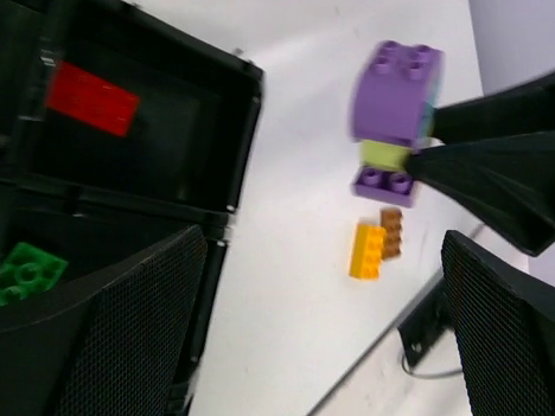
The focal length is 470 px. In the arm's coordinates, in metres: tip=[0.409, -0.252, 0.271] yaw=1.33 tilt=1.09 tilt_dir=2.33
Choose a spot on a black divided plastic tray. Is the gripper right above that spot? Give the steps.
Black divided plastic tray: at (91, 194)
Where the gripper would land: (114, 197)
Offset right in the image ≈ -0.012 m
Offset up in the image ≈ 0.002 m
Image right, in the arm's axes = (cos(yaw), sin(yaw)) = (cos(1.33), sin(1.33)) = (0.238, 0.971)
Image up, in the arm's axes = (-sin(yaw), cos(yaw)) = (-0.971, 0.238)
Move = offset right × image right + offset up × image up = -0.012 × (0.238, 0.971) + 0.002 × (-0.971, 0.238) = (-0.005, -0.011) m
New position = tip + move = (0.409, -0.252) + (-0.005, -0.011) = (0.404, -0.263) m
Length of the move = √((-0.005)² + (-0.011)²) = 0.012 m
Lined up (within 0.02 m)? 0.012 < 0.02, so yes
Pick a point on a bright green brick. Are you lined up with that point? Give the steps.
Bright green brick: at (383, 155)
Where the gripper would land: (114, 197)
Offset right in the image ≈ 0.074 m
Offset up in the image ≈ 0.025 m
Image right, in the arm's axes = (cos(yaw), sin(yaw)) = (cos(1.33), sin(1.33)) = (0.238, 0.971)
Image up, in the arm's axes = (-sin(yaw), cos(yaw)) = (-0.971, 0.238)
Move = offset right × image right + offset up × image up = 0.074 × (0.238, 0.971) + 0.025 × (-0.971, 0.238) = (-0.007, 0.078) m
New position = tip + move = (0.409, -0.252) + (-0.007, 0.078) = (0.402, -0.174) m
Length of the move = √((-0.007)² + 0.078²) = 0.078 m
Lined up (within 0.02 m)? 0.078 ≥ 0.02, so no
